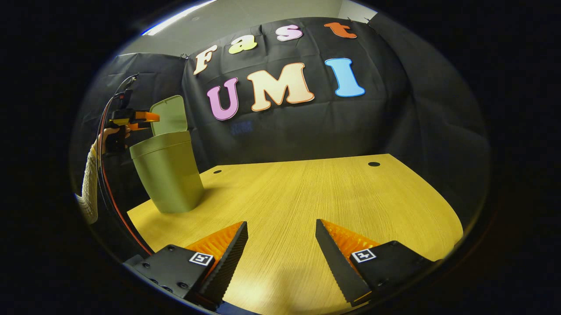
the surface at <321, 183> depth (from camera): 0.45m
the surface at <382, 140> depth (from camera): 0.57m
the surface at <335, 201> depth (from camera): 0.33m
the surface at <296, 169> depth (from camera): 0.62m
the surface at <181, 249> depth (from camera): 0.07m
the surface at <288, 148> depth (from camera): 0.76m
